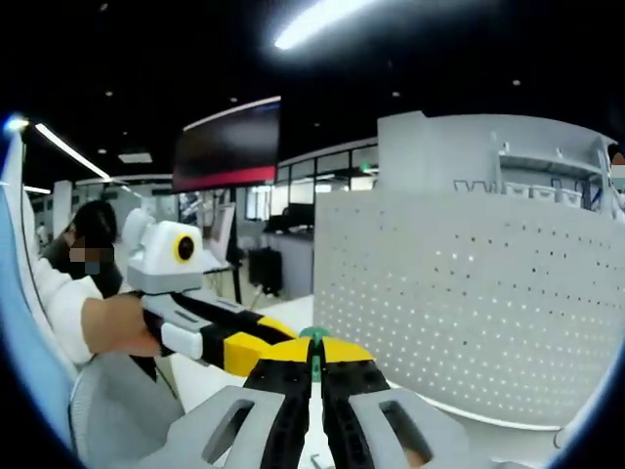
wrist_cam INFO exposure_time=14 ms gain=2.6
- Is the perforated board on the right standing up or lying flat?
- It's standing upright.
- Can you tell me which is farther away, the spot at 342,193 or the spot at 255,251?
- The spot at 255,251 is further.
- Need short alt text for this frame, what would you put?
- Wide-angle gripper view of a white table, a perforated panel and a second handheld device in an office.
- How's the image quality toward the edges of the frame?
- The corners go dark and the view is visibly curved, like a fisheye lens.
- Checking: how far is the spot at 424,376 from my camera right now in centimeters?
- Maybe 27.1cm.
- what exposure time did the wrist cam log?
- It logged an exposure time of 14 ms.
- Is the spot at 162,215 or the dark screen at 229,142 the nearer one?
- That's the dark screen at 229,142.
